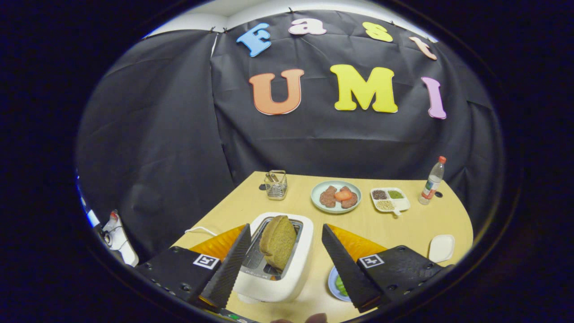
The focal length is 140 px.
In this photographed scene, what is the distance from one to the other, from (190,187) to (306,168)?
708 mm

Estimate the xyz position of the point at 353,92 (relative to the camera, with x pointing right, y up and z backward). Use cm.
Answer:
(31.9, 42.5, -60.3)

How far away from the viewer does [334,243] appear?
0.330 ft

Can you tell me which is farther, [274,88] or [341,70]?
[274,88]

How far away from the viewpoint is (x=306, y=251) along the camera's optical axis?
0.182 meters

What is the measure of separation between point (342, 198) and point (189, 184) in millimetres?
809

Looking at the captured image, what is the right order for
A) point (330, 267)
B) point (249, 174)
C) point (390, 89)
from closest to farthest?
point (330, 267) < point (390, 89) < point (249, 174)

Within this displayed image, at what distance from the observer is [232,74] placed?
26.16 inches

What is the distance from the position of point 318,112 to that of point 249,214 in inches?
25.14

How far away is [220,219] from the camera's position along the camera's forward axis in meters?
0.458

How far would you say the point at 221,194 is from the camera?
914 mm

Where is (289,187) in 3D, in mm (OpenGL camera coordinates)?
(-5, -124, -656)

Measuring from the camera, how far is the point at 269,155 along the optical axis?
866 millimetres

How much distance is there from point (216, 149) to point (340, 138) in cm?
75.3

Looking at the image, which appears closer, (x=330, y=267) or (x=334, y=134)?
(x=330, y=267)

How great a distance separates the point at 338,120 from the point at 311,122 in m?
0.143

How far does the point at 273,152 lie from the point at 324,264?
28.09 inches

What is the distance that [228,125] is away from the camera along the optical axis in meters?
0.833

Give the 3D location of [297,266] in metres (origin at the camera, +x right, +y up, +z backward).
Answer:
(0.009, -0.165, -0.153)

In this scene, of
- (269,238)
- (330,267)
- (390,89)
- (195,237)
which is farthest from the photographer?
(390,89)

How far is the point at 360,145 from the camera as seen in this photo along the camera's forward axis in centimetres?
70.0

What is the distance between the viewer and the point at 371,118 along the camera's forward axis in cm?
63.1

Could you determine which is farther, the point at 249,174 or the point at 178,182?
the point at 249,174
